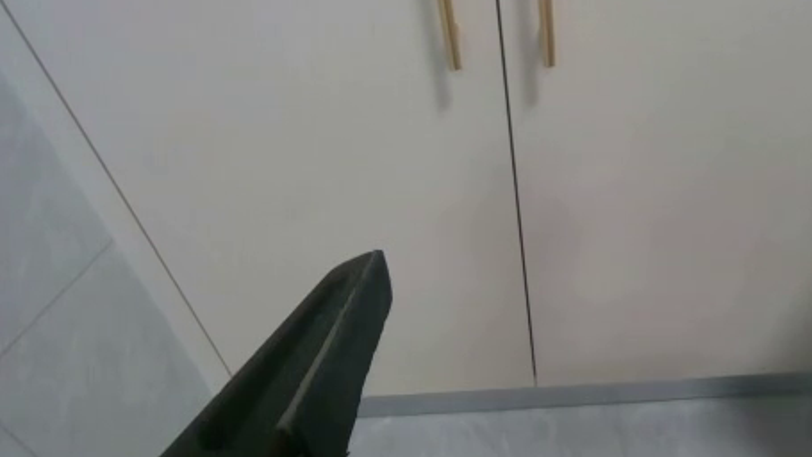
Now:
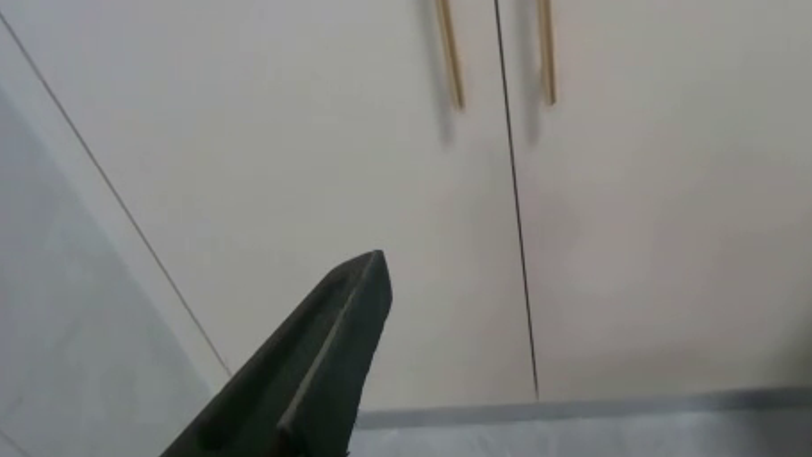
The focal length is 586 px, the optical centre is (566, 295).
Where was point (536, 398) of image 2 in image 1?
[534, 383]
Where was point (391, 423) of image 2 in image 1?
[385, 411]
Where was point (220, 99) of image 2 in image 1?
[208, 65]
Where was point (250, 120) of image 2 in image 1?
[239, 88]
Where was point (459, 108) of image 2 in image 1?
[455, 69]
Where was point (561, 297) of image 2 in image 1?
[560, 277]
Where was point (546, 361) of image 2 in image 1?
[545, 345]
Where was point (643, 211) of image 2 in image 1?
[644, 187]
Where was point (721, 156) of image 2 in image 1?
[725, 129]
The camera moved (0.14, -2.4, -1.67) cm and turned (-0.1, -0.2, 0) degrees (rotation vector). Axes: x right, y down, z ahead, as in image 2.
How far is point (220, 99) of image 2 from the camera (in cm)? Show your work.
Same point in image 1: (208, 65)
Lens distortion: small
Without the rotation = (208, 65) rotated by (0.1, 0.2, 0) degrees = (211, 64)
Shift in y = 64 - 99 = -35 px
Pixels from centre = 64 - 295 = -231 px
Depth = (focal length * move down - pixels from centre * move ahead) / shift = (586 * (-2.4) - (-231) * (-1.67)) / (-35) = (-1406.4 - 385.77) / (-35) = -1792.17 / (-35) = 51.2 cm
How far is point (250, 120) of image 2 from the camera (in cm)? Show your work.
Same point in image 1: (239, 88)
Lens distortion: small
Without the rotation = (239, 88) rotated by (0.1, 0.2, 0) degrees = (241, 87)
Shift in y = 87 - 120 = -33 px
Pixels from centre = 87 - 295 = -208 px
Depth = (focal length * move down - pixels from centre * move ahead) / shift = (586 * (-2.4) - (-208) * (-1.67)) / (-33) = (-1406.4 - 347.36) / (-33) = -1753.76 / (-33) = 53.1 cm
